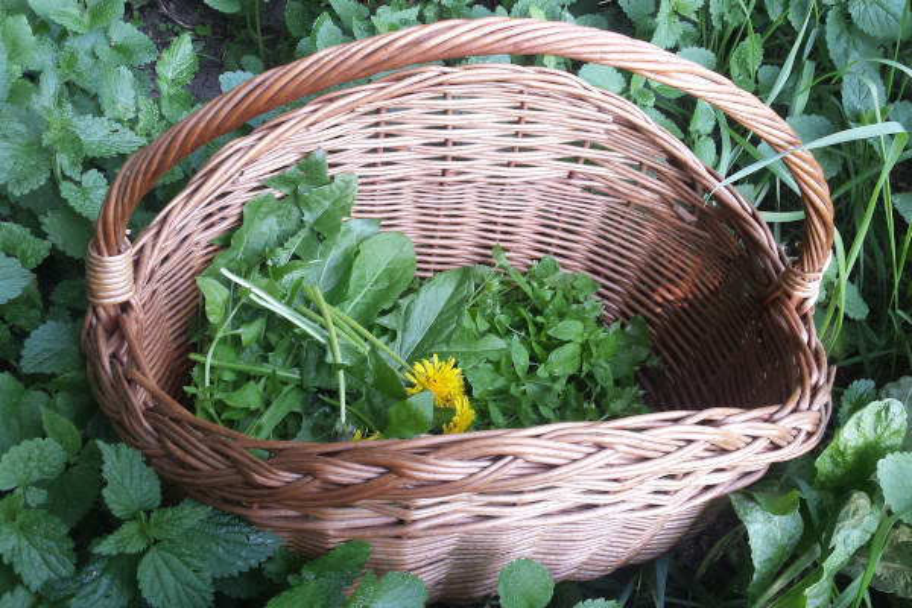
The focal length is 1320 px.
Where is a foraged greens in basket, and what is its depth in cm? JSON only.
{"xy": [392, 330], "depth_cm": 78.8}
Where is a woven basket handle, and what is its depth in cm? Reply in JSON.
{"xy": [458, 47], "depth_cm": 65.2}
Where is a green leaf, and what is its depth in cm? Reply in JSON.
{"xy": [769, 534], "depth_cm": 70.6}
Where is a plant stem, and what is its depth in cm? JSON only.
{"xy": [332, 345], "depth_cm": 71.3}
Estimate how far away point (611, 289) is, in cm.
88.2
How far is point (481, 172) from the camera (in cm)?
82.2
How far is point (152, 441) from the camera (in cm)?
63.0
